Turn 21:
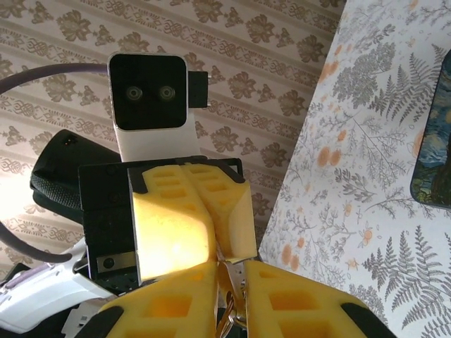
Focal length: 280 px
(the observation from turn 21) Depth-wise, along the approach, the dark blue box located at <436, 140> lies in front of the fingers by 122 millimetres.
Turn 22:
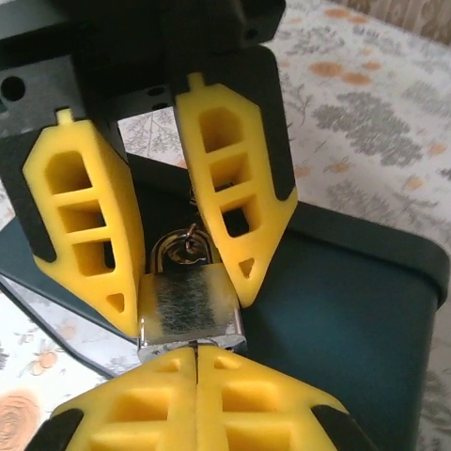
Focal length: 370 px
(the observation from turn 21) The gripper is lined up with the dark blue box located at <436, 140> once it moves 155 millimetres right and 5 millimetres up.
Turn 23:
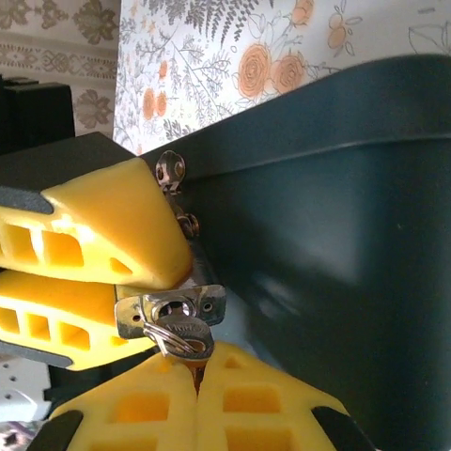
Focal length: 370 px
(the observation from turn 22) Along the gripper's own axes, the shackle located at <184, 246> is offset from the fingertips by 3 millimetres left, 10 millimetres up and 44 millimetres forward.
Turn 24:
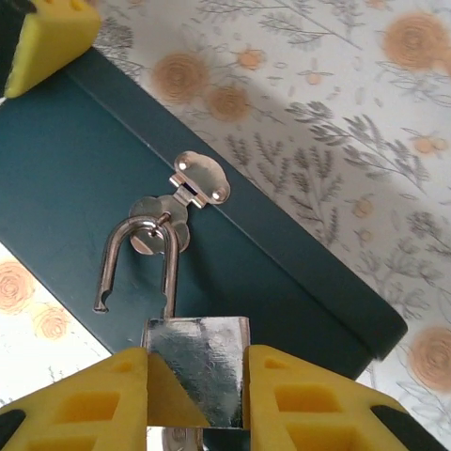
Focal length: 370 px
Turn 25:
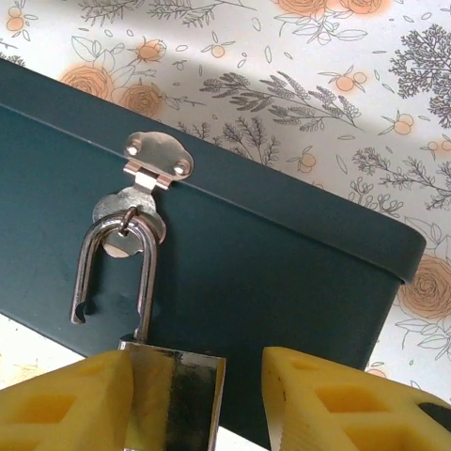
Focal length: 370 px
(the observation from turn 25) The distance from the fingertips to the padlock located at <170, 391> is 9 millimetres.
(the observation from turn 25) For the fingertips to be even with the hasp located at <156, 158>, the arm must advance 42 millimetres.
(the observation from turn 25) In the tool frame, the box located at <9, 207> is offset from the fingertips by 59 millimetres left, 28 millimetres up and 39 millimetres forward.
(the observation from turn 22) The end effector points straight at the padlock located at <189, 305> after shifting 2 millimetres left and 7 millimetres up.
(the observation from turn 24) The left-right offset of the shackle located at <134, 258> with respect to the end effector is 20 millimetres left.
